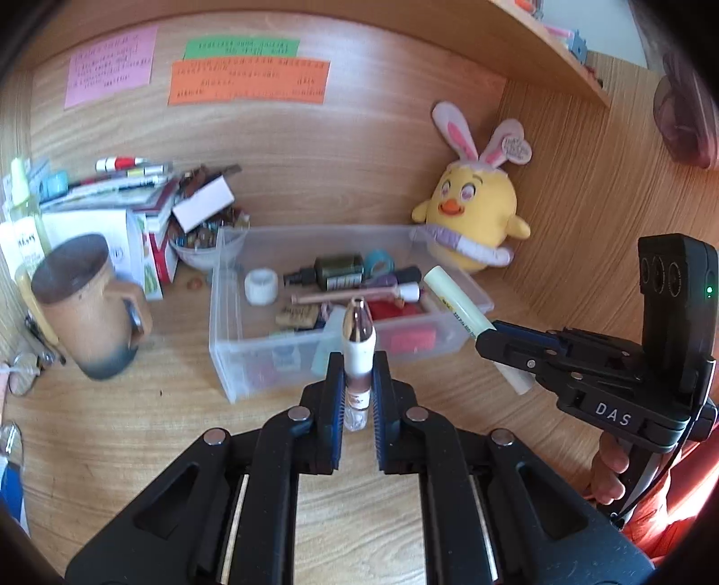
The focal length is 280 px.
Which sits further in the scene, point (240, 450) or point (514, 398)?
point (514, 398)

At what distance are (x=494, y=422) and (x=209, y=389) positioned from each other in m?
0.277

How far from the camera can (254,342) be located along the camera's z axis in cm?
17.4

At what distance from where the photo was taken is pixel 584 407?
8.8 cm

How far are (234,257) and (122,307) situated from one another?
14.4cm

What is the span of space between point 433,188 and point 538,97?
270mm

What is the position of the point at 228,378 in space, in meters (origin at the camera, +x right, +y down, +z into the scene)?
(-0.100, 0.066, 0.187)

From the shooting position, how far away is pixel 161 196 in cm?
23.5

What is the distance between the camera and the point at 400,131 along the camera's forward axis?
37.8cm

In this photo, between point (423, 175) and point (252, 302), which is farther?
point (423, 175)

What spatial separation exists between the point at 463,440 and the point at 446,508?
0.029 meters

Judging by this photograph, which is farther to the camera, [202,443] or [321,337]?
[321,337]

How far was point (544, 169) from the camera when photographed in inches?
13.28

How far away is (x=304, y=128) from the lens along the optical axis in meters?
0.328

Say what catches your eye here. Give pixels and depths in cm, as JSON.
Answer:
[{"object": "white pen", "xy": [358, 347], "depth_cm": 9.5}]

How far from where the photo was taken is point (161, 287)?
0.275 metres

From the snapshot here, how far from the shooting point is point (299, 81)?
0.279 metres

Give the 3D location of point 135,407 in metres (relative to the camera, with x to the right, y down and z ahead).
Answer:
(-0.202, 0.104, 0.172)
